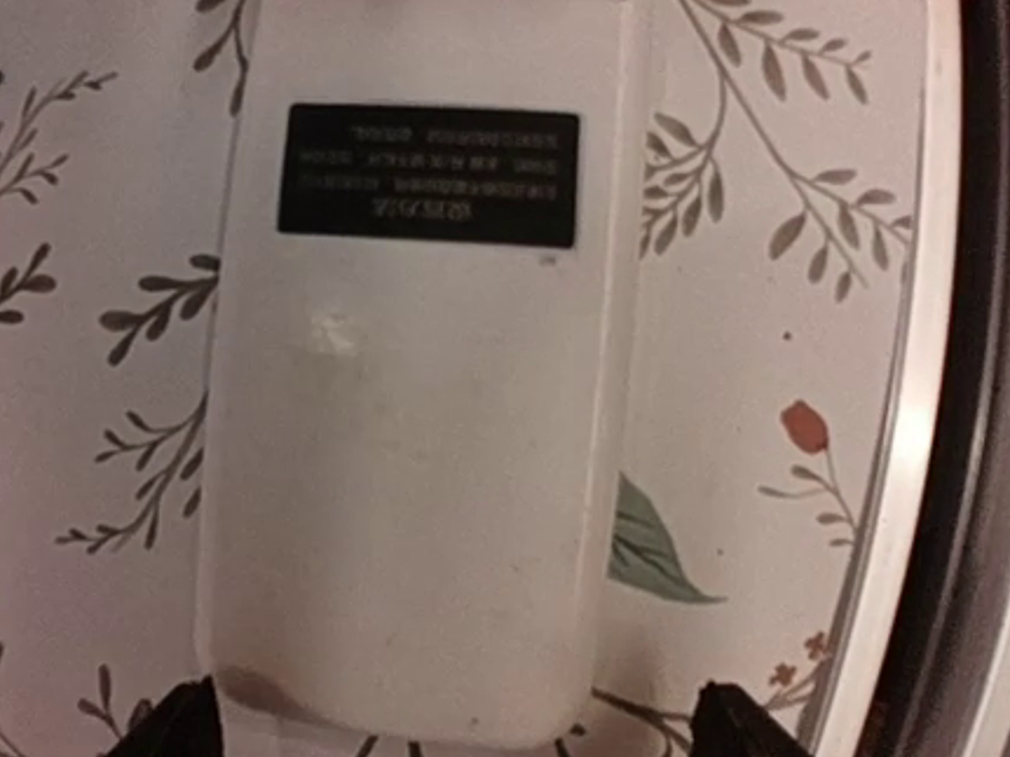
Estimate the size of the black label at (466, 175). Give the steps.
Physical size ≈ 3.6 cm
Edge pixels: (284, 165), (574, 181)
Apparent size = √((574 - 284)² + (181 - 165)²) = 290 px
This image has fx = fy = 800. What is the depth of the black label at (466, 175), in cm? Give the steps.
Distance = focal length × physical size / apparent size = 800 × 3.6 / 290 = 9.9 cm
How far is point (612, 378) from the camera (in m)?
0.10
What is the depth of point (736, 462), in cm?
10.9
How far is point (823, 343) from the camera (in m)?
0.11
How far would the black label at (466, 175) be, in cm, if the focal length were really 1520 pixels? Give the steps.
Distance = focal length × physical size / apparent size = 1520 × 3.6 / 290 = 18.9 cm
